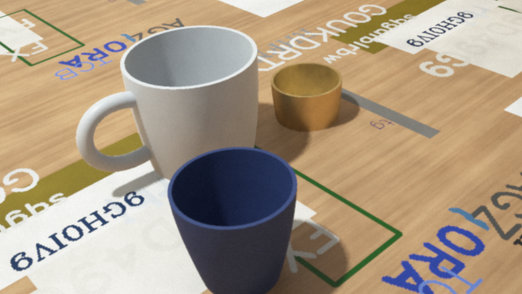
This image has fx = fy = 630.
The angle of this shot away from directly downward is 55 deg.
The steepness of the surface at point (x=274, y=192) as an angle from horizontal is 81 deg.
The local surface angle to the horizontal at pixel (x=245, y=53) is 89 deg.
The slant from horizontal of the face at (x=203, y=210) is 79 deg.
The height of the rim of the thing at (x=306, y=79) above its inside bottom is 0.025 meters.
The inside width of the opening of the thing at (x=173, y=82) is 0.080 meters.
